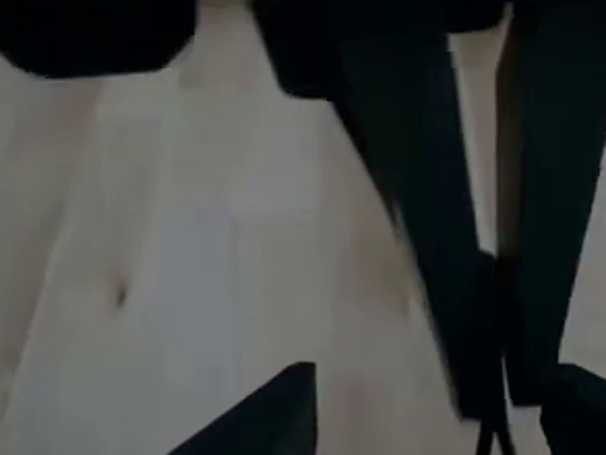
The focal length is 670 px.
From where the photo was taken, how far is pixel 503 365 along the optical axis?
99 mm

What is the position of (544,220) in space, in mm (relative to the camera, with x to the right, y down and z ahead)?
(32, -1, 86)

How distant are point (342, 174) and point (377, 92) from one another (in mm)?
273

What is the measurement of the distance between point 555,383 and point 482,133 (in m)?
0.293

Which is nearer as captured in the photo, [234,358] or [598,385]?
[598,385]

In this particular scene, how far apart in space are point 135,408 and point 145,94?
196 mm

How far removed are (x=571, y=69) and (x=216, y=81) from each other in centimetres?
34.4

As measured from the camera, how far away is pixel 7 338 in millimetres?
308

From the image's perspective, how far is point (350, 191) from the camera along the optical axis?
1.168 feet

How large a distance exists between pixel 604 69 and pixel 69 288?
28.5cm

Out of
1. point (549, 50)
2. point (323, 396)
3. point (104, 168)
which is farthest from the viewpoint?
point (104, 168)

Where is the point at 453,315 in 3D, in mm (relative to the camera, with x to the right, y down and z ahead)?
(22, 13, 97)

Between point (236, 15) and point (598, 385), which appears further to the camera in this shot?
point (236, 15)

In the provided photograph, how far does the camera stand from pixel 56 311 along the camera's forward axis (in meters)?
0.315

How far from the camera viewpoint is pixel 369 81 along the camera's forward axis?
0.091 m

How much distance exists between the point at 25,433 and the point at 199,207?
0.133 metres

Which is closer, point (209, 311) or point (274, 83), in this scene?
point (209, 311)

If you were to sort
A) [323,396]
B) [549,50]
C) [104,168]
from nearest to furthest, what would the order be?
[549,50] < [323,396] < [104,168]

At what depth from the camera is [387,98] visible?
91 millimetres

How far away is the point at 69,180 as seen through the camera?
36.5cm

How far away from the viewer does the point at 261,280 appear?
0.323 metres

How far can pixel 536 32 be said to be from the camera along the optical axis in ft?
0.277

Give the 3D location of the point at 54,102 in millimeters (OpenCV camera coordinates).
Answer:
(-140, -70, 403)
